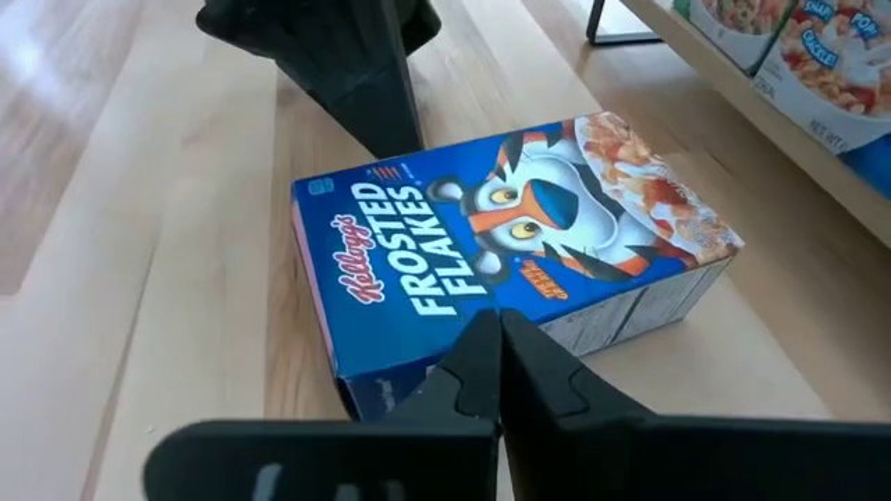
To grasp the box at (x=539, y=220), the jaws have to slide right.
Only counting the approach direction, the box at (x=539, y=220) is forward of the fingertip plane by 5 cm.
